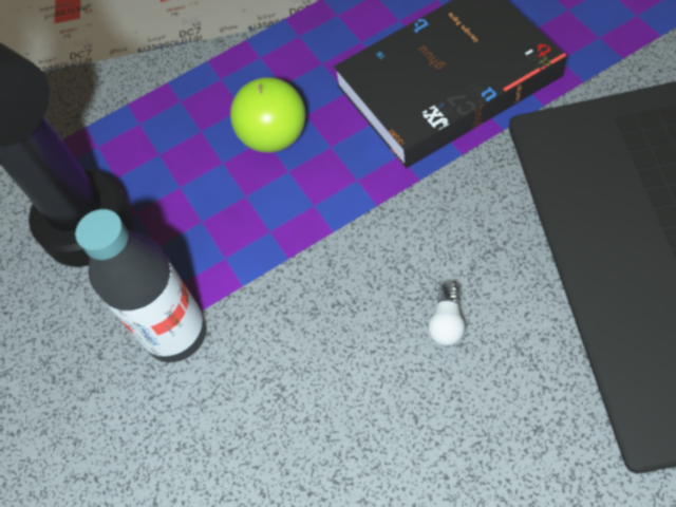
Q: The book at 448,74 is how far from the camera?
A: From the lens, the book at 448,74 is about 0.730 metres away.
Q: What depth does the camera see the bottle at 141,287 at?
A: In this image, the depth of the bottle at 141,287 is roughly 0.556 metres.
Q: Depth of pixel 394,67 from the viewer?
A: By my estimate, pixel 394,67 is 0.742 metres from the camera.
